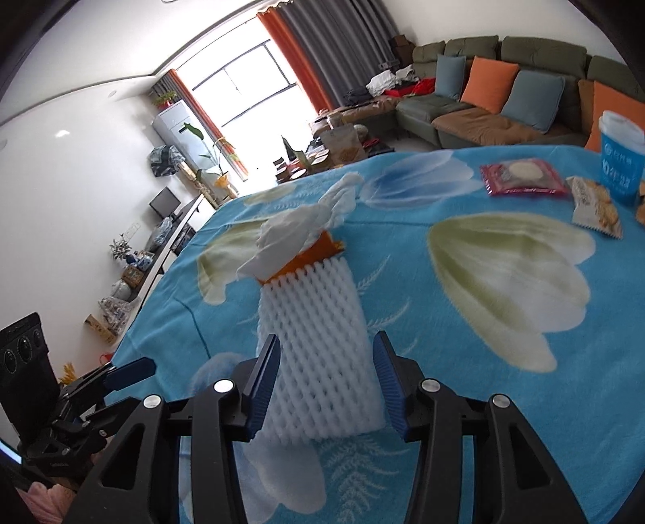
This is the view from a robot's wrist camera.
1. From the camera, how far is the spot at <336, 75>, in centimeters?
Around 254.3 cm.
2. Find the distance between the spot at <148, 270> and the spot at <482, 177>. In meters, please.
It's about 2.228 m.
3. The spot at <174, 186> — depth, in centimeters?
263.4 cm, roughly.
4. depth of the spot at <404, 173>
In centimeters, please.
Estimated at 24.1 cm.
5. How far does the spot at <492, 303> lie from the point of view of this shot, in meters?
Roughly 0.118 m.
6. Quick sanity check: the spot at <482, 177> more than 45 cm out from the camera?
no
